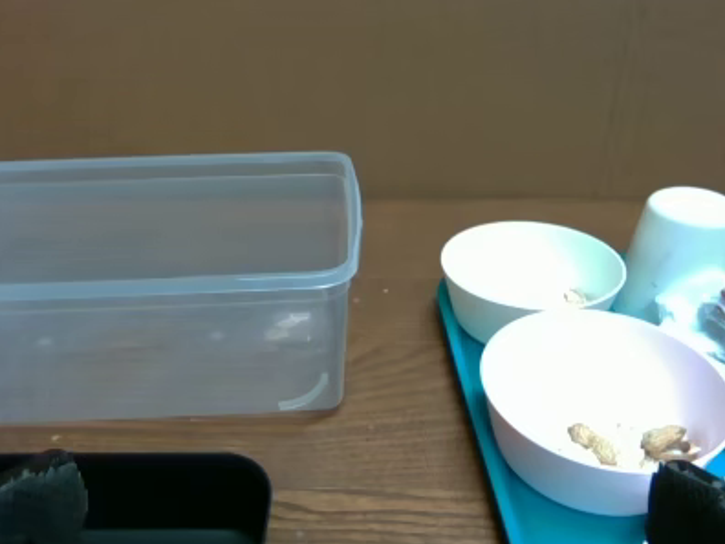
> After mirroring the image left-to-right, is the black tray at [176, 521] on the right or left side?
Right
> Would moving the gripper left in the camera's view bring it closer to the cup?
No
